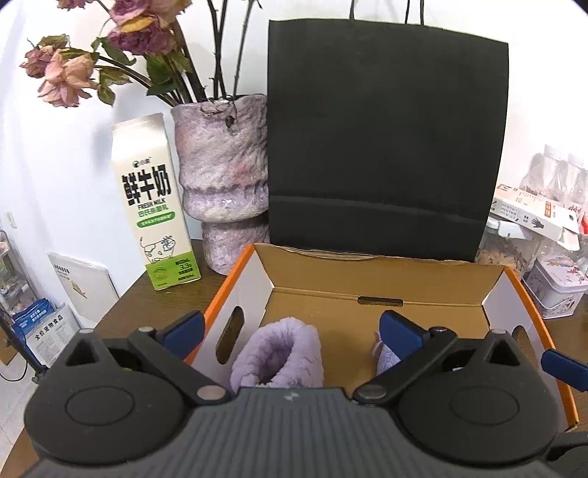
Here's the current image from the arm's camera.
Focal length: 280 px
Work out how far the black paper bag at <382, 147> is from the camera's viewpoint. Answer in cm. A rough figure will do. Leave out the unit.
25
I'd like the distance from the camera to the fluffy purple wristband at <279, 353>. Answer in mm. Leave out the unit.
224
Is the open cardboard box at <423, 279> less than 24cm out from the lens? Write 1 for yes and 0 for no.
0
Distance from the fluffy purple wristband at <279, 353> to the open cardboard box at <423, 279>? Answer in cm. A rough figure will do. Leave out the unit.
19
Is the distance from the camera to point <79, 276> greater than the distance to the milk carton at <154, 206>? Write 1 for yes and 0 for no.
1
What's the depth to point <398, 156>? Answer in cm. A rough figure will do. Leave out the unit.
25
